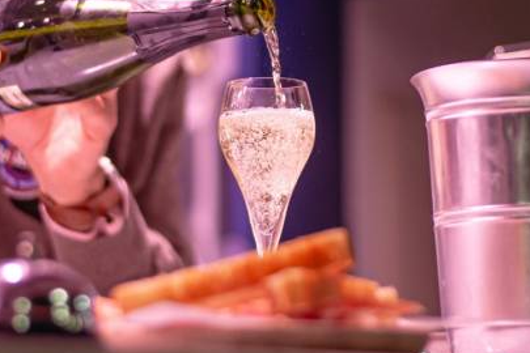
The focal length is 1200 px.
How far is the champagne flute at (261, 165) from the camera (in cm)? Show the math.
Endpoints: (264, 77), (264, 252)
Physical span ≈ 15.5 cm
Span in the image = 252 - 77 = 175 px
Depth = focal length × physical span / span in the image = 1200 × 15.5 / 175 = 106.3 cm
